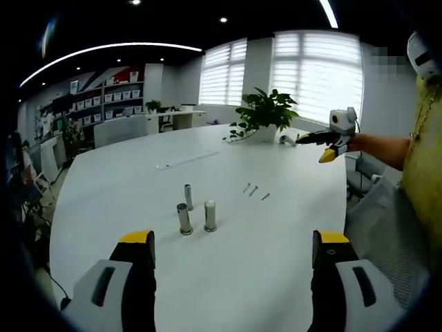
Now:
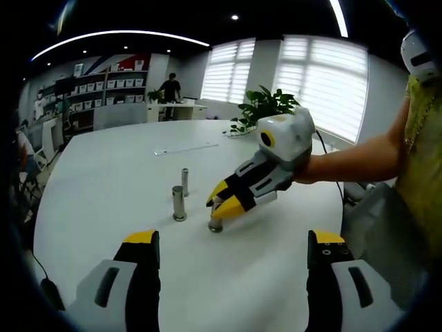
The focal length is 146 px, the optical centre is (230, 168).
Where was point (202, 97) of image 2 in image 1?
[200, 103]
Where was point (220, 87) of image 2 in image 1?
[217, 91]
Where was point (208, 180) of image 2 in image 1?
[211, 191]
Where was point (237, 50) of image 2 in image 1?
[230, 52]
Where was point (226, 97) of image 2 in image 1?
[223, 100]
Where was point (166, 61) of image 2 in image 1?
[160, 70]
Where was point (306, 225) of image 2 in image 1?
[308, 228]
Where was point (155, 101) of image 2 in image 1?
[154, 111]
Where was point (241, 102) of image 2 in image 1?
[239, 103]
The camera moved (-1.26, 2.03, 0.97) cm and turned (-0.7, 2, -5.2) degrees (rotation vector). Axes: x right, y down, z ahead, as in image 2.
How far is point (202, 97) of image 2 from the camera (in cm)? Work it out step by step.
Same point in image 1: (200, 103)
Lens distortion: too large to triangulate
Depth: about 394.7 cm
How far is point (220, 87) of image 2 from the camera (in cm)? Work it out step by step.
Same point in image 1: (217, 91)
Lens distortion: too large to triangulate
Depth: about 339.2 cm
